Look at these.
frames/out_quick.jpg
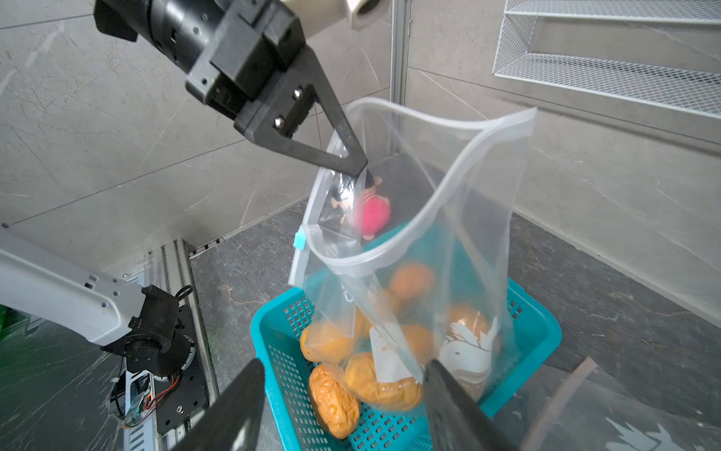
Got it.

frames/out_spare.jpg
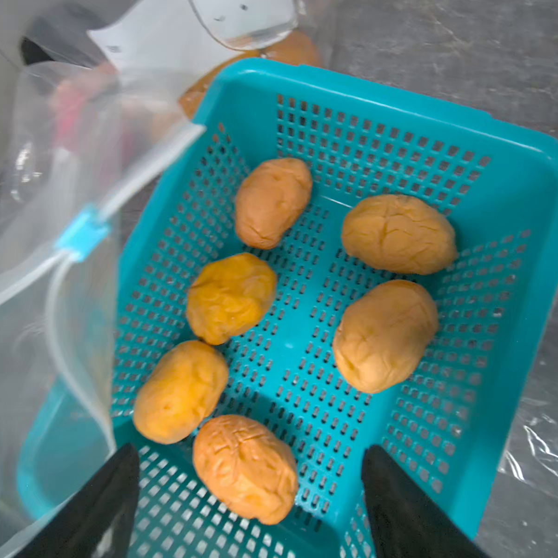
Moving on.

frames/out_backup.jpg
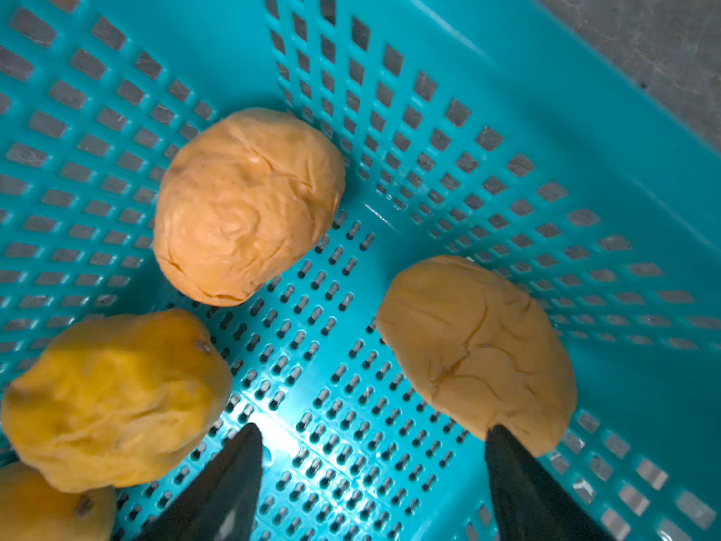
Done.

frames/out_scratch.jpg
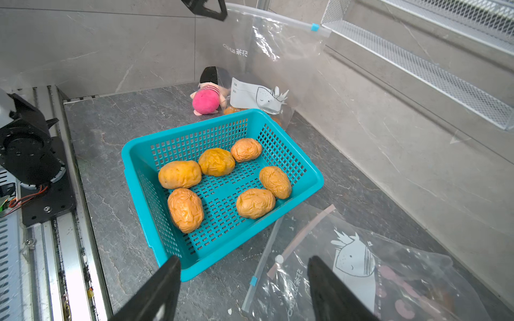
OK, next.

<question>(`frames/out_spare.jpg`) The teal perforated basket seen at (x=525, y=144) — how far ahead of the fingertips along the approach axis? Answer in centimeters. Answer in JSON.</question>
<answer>{"result_cm": 14.9}</answer>
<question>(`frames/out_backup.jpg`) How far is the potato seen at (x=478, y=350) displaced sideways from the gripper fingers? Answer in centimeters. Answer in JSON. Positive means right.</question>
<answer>{"right_cm": 3.4}</answer>
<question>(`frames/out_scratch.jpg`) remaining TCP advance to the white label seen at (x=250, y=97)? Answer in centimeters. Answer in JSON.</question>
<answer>{"result_cm": 42.6}</answer>
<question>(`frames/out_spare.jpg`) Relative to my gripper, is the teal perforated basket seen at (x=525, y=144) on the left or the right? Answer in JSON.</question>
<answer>{"result": "right"}</answer>
